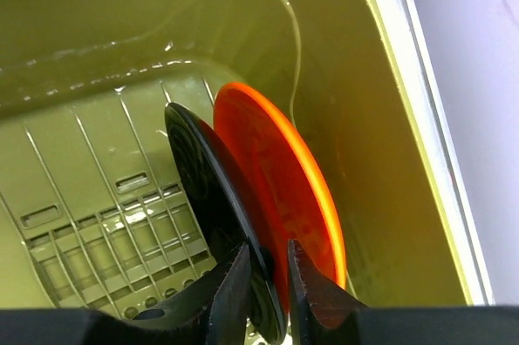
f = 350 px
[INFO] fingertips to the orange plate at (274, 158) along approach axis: 4cm
